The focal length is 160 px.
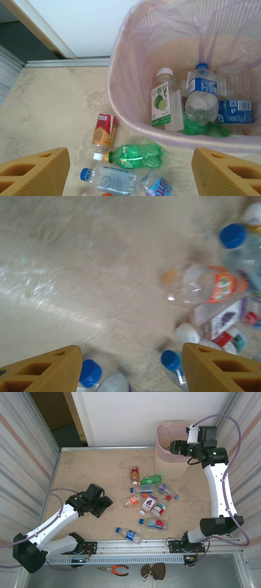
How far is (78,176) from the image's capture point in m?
0.477

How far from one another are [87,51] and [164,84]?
1.764 ft

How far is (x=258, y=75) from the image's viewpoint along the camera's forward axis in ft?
0.984

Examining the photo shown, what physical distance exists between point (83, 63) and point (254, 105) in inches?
24.17

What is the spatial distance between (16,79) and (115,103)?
872mm

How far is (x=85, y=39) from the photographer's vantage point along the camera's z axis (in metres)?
0.691

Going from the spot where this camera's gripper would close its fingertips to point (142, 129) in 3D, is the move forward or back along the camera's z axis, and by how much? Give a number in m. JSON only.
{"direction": "forward", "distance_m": 0.078}

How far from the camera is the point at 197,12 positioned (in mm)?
283

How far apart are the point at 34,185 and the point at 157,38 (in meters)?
0.326

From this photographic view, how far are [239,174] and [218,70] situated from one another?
1.091 ft

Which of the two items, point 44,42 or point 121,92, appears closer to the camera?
point 121,92

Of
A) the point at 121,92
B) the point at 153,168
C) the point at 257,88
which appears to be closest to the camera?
the point at 121,92

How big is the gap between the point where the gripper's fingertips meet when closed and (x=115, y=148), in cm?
40.9

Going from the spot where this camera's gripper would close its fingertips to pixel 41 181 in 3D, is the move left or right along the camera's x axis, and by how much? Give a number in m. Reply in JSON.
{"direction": "left", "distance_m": 0.038}

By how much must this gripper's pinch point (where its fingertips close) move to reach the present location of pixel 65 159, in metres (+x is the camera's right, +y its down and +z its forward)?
(-0.037, 0.001, -0.004)

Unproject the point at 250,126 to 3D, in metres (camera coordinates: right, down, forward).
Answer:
(0.237, 0.056, 0.310)

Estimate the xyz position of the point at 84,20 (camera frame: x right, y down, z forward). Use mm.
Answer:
(-166, -286, 594)

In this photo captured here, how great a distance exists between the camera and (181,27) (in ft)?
1.030

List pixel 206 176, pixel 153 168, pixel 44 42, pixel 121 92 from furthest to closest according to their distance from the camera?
pixel 44 42
pixel 153 168
pixel 121 92
pixel 206 176

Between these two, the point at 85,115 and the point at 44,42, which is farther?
the point at 44,42

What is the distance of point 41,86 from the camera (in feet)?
2.340

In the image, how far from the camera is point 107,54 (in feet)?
2.487

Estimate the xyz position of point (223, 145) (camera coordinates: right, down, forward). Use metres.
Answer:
(0.085, 0.044, 0.143)

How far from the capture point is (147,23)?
0.973ft

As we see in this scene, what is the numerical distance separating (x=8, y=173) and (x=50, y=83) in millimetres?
708

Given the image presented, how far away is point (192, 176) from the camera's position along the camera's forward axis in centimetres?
39.4
